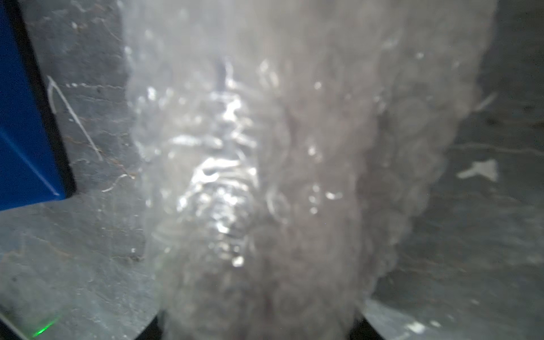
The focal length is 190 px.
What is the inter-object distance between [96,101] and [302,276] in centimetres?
15.8

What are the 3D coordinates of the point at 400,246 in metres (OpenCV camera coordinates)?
(0.061, 0.032, 0.085)

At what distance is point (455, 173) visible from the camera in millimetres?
73

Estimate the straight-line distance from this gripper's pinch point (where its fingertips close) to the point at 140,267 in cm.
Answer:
11.2

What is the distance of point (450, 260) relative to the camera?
8.0 cm

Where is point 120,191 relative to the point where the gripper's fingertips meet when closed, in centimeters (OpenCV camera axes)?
(-10.3, -3.7, 4.2)

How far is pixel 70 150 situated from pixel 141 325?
0.148m

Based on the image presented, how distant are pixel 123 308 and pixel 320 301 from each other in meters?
0.187

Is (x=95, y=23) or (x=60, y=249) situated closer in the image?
(x=95, y=23)

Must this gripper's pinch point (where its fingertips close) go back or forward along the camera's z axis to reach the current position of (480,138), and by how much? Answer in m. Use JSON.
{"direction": "back", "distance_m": 0.026}

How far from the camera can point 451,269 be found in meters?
0.080

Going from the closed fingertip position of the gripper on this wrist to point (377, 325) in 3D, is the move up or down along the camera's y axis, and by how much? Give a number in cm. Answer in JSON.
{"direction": "down", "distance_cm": 2.2}

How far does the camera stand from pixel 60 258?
18.7cm

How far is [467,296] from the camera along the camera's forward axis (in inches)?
3.17

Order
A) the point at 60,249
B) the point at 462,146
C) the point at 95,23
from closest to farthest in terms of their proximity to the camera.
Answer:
the point at 462,146, the point at 95,23, the point at 60,249

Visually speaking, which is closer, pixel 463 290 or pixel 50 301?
pixel 463 290

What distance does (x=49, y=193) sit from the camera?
142mm

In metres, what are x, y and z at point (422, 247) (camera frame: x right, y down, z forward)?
(0.069, 0.031, 0.082)

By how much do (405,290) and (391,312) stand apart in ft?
0.044

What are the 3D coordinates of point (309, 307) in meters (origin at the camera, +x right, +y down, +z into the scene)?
(0.014, 0.038, 0.056)

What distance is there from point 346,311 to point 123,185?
14.9cm

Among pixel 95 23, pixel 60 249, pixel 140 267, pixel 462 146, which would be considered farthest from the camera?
pixel 60 249

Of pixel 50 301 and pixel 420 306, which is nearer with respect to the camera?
pixel 420 306

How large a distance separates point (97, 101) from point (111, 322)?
0.191 metres

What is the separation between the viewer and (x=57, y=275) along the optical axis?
197 millimetres

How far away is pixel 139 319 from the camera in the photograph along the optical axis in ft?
0.540

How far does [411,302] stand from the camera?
0.088 m
